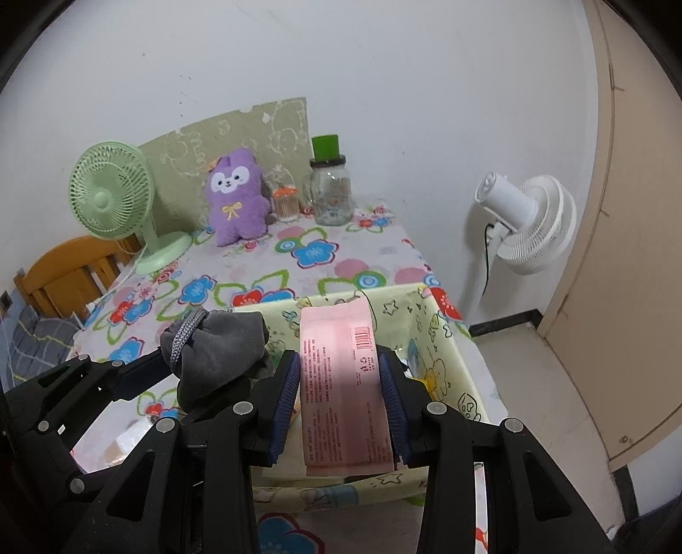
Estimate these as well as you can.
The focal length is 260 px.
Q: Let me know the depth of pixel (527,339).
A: I'd say 108.2 centimetres.
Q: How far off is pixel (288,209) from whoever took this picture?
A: It's about 56.7 centimetres away.
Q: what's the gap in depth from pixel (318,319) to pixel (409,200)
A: It's 52.8 centimetres farther away.
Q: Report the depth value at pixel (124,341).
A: 32.9 centimetres.
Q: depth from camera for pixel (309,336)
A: I'd estimate 13.5 centimetres.
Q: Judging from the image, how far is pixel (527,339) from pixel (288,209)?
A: Looks like 127.4 centimetres.
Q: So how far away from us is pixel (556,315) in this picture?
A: Around 95.0 centimetres.
